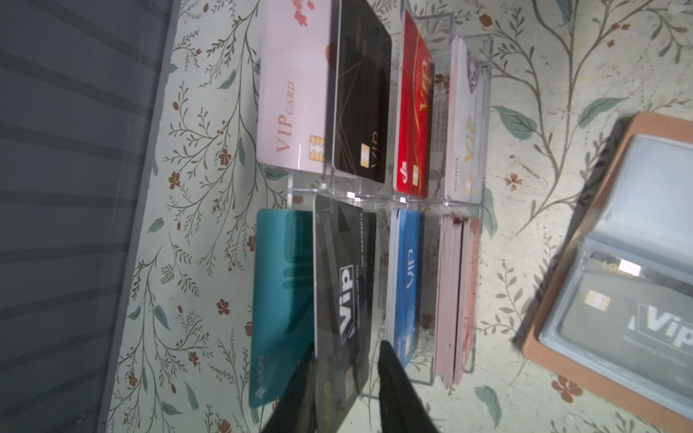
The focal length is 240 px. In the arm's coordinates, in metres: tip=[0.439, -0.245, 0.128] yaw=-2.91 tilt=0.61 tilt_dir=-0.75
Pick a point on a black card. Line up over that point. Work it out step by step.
Black card: pixel (345, 276)
Going straight down, the gripper lands at: (348, 352)
Error right in the picture ≈ -0.005 m
Error up in the picture ≈ 0.027 m
Picture right, in the arm's axes = (cos(yaw), sin(yaw)) = (cos(-2.91), sin(-2.91)) = (-0.973, -0.230)
Picture up, in the arm's axes = (-sin(yaw), cos(yaw)) = (0.230, -0.973)
Move = error right * picture right + error up * picture up = -0.005 * (-0.973, -0.230) + 0.027 * (0.230, -0.973) = (0.011, -0.025) m
New position = tip + move = (0.439, -0.245) + (0.011, -0.025) = (0.450, -0.270) m
Length of the move = sqrt(0.011^2 + (-0.025)^2) = 0.027 m
Lined up before moving (within 0.02 m)? 0.027 >= 0.02, so no
